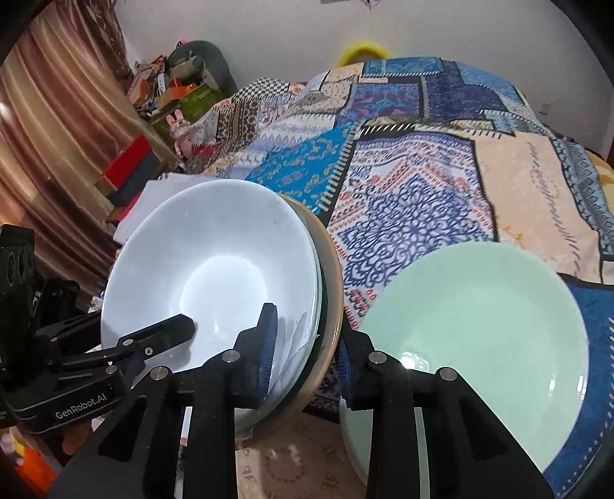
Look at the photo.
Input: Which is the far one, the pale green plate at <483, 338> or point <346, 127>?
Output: point <346, 127>
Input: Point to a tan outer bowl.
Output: <331, 291>
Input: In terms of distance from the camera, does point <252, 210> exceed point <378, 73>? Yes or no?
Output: no
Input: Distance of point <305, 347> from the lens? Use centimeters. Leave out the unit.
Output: 8.5
